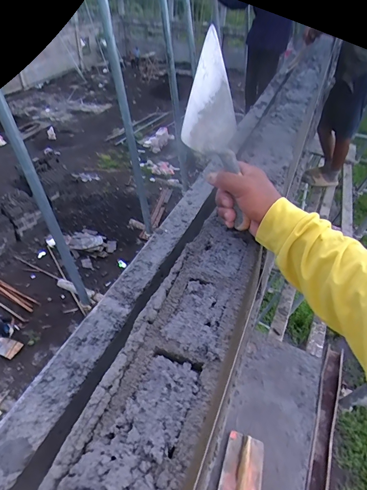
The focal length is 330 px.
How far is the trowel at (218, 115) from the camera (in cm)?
52.0
